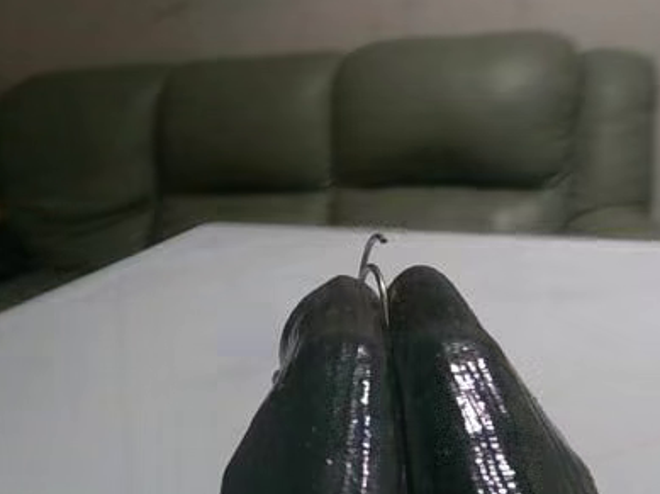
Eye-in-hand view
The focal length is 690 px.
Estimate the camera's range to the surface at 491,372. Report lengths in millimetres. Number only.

69

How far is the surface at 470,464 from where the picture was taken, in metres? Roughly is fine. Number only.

0.06

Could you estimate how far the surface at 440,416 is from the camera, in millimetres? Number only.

66

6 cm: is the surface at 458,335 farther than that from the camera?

Yes.

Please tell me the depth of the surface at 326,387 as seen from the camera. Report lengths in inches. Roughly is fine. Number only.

3

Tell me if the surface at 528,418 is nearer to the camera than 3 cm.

No.

